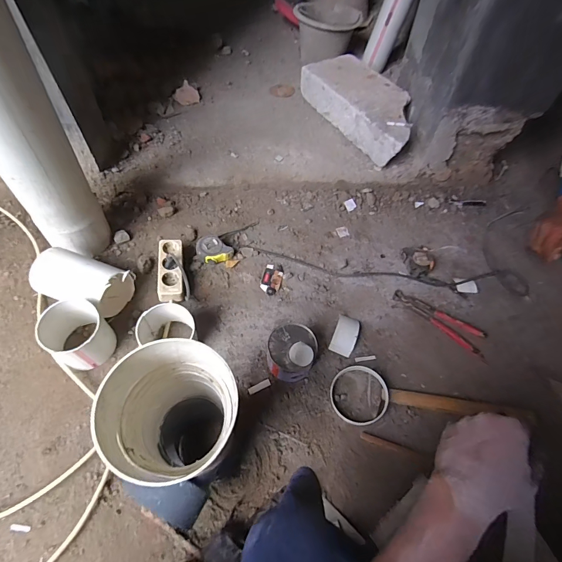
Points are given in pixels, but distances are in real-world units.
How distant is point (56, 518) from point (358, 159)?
1.100m

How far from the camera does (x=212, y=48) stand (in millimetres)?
1393

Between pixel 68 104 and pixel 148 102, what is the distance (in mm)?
367

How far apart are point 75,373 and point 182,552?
40.6 cm

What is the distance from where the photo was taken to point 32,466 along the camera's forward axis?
0.657 m

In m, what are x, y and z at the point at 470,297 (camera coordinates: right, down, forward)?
(0.484, 0.043, 0.880)

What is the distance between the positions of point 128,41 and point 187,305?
1.110 meters

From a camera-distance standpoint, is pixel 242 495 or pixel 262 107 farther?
pixel 262 107

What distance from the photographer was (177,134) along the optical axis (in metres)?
1.097

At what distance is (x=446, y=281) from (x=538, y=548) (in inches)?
21.61

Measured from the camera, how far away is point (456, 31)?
79.7cm

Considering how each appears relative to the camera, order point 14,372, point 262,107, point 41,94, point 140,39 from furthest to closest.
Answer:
1. point 140,39
2. point 262,107
3. point 14,372
4. point 41,94

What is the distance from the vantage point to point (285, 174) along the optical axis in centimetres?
101.4

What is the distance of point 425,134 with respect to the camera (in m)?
0.971

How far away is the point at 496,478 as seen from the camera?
1.033ft

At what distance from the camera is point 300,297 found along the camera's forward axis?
86.6 cm

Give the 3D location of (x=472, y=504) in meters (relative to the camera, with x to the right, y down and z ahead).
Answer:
(0.166, 0.194, 0.299)

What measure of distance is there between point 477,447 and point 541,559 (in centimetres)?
47.3

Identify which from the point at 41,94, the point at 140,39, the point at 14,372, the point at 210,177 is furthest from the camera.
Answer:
the point at 140,39

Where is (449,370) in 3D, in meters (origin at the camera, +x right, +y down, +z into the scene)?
(0.373, 0.198, 0.765)

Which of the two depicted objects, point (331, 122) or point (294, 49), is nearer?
point (331, 122)

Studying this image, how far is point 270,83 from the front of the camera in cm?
129.2

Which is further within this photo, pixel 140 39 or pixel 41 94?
pixel 140 39
